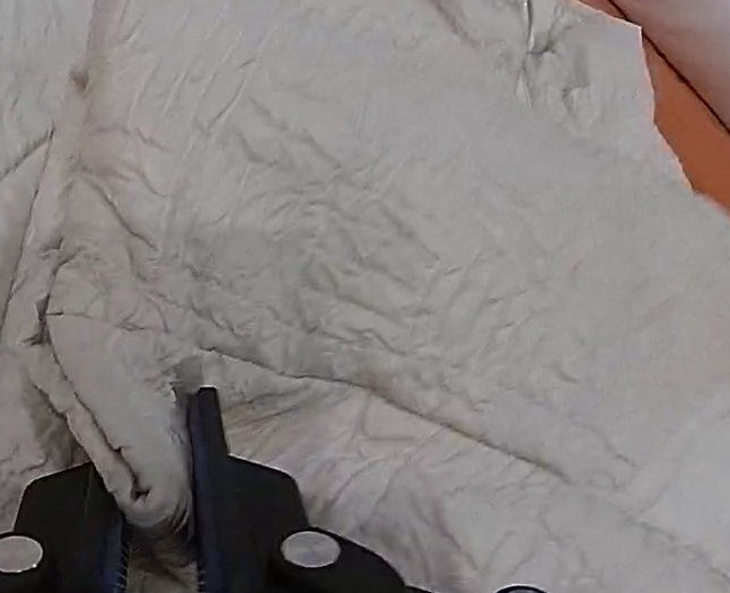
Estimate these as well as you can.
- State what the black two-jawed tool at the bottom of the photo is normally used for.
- Gripping and holding things
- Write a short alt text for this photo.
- A black gripper pinches a fold of wrinkled, pale grey fabric.
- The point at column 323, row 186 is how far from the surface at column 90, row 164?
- They're about 0.051 meters apart.
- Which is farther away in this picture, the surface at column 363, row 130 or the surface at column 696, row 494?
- The farther one is the surface at column 696, row 494.
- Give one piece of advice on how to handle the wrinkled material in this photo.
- Lift it slowly by a gathered fold so that it doesn't snag or tear.
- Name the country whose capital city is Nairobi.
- Nairobi is the capital city of Kenya.
